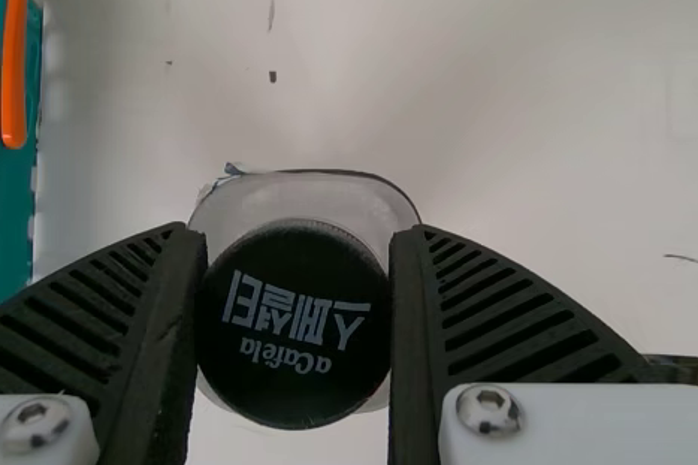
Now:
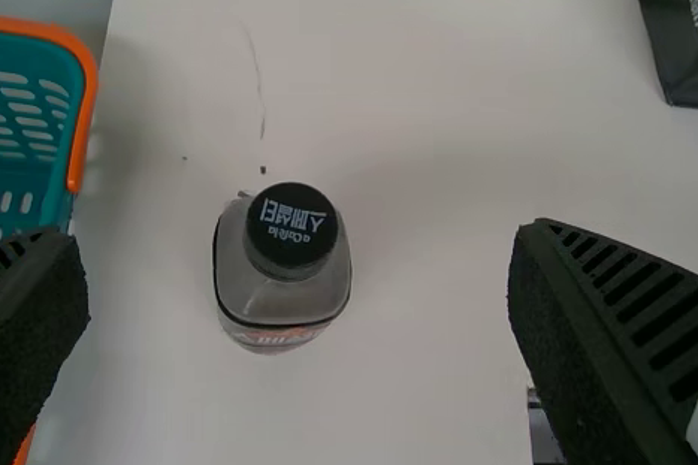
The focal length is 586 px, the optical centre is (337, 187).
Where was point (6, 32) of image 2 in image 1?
out of view
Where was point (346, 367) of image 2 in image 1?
hidden
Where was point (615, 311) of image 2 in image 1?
on the gripper
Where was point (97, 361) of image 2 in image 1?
hidden
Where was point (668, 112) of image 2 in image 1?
out of view
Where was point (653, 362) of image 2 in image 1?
on the gripper
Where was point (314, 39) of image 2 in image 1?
out of view
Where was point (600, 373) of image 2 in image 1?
on the gripper
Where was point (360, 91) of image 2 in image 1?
out of view
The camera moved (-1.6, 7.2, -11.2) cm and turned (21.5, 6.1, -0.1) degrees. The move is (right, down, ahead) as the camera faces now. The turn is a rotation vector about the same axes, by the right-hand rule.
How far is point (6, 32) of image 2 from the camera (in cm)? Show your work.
Same point in image 1: out of view, so can't triangulate
Depth by eye ≈ 39.6 cm
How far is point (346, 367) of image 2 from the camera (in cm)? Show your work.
Same point in image 1: hidden, so can't triangulate
Depth by eye ≈ 38.3 cm
